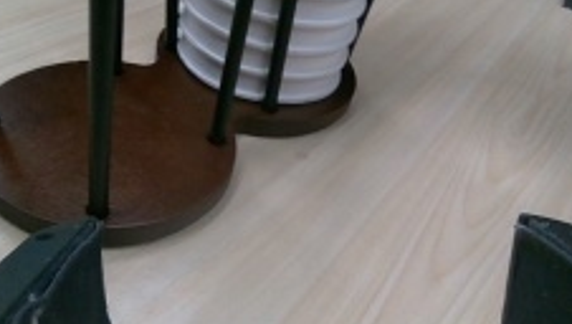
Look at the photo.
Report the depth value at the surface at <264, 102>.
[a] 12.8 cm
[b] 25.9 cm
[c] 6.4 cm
[b]

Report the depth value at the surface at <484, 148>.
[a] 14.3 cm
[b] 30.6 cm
[b]

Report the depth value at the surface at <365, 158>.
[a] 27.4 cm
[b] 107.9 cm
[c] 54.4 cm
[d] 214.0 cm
[a]

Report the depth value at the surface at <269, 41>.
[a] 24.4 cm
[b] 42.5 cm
[a]

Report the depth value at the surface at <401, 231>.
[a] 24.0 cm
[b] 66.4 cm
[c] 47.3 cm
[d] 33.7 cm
[a]

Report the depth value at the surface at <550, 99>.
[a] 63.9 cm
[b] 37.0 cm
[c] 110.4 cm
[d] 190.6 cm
[b]

